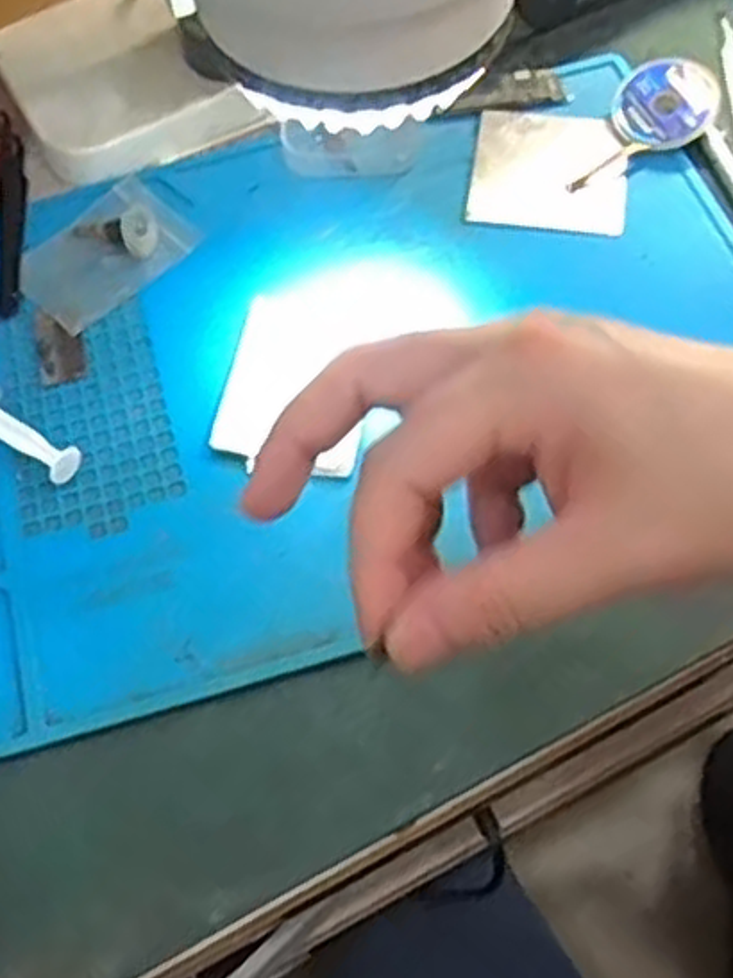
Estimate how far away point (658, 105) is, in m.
0.476
